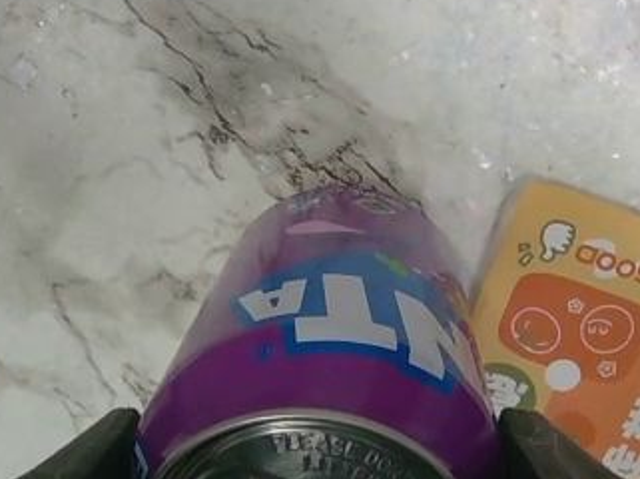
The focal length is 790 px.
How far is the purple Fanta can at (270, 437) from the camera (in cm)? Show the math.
Physical size ≈ 5.5 cm
Edge pixels: (140, 432), (497, 446)
Apparent size = √((497 − 140)² + (446 − 432)²) = 357 px
Distance from the camera = focal length × physical size ÷ apparent size = 790 × 5.5 ÷ 357 = 12.2 cm
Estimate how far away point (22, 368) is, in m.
0.236
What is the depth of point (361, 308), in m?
0.129
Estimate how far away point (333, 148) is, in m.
0.208
